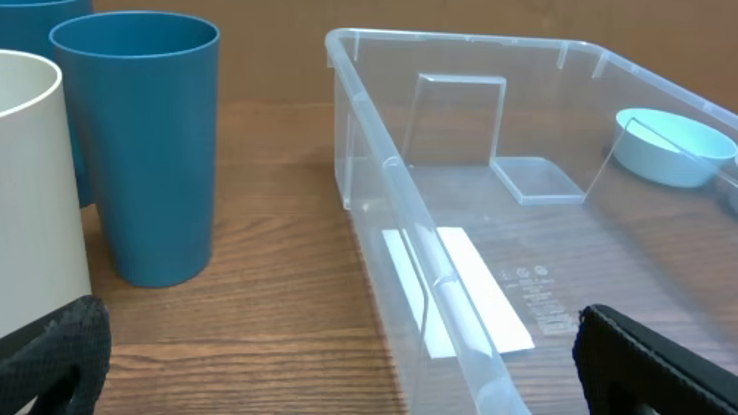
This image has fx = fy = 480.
1. To line up the gripper with the blue cup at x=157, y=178, which way, left or right, should the blue cup be moved in the camera's view?
a) left
b) right
b
2. Suppose the picture is rotated 270 degrees clockwise. Is the blue cup then in the top or bottom half?
a) top
b) bottom
b
